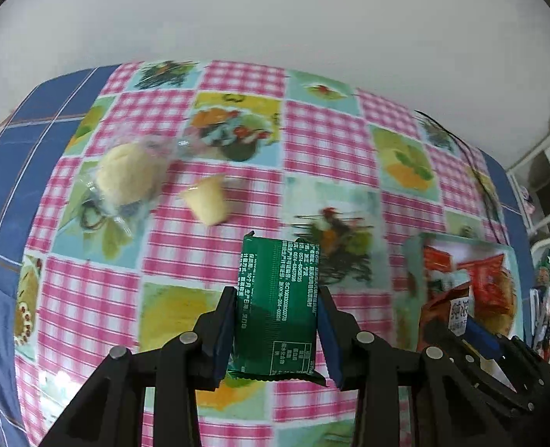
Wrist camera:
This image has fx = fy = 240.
depth from camera for the spot at (86, 159)
No need to be exact.
Answer: Around 22 centimetres.
I'd like the distance from the camera to the spot at (98, 242). No need to be exact.
Answer: The depth is 19 centimetres.
How far off is the spot at (294, 351) from whoever took this picture? No need to be exact.
Answer: That's 10 centimetres.
